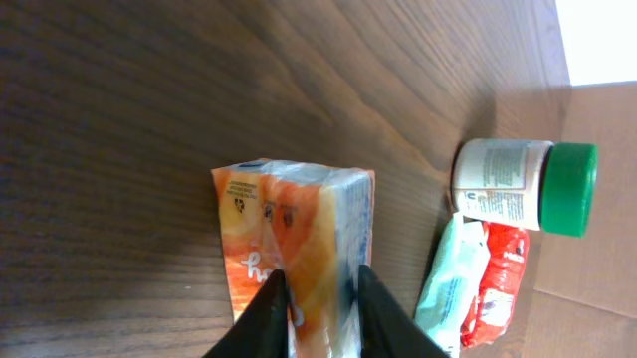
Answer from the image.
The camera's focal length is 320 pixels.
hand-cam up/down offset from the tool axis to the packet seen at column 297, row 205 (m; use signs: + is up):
0.03
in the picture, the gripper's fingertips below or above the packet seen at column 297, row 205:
below
